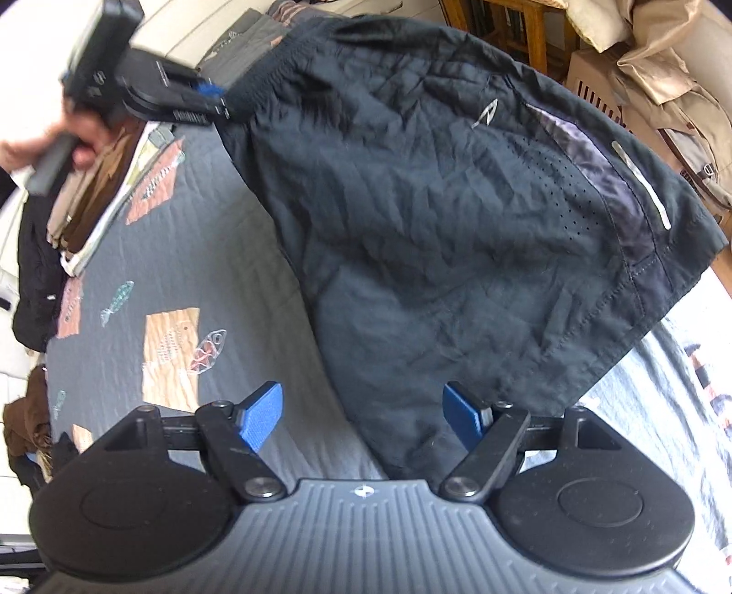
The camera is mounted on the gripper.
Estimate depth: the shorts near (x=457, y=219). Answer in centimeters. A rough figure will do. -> 19 cm.
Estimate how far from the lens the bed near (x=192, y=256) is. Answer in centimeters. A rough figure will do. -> 55 cm.
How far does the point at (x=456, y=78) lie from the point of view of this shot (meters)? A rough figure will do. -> 0.21 m.
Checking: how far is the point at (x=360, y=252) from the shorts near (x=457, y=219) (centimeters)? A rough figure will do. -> 7 cm.
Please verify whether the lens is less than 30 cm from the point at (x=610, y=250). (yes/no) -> Yes.
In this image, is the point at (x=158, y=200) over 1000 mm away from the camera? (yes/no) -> No.
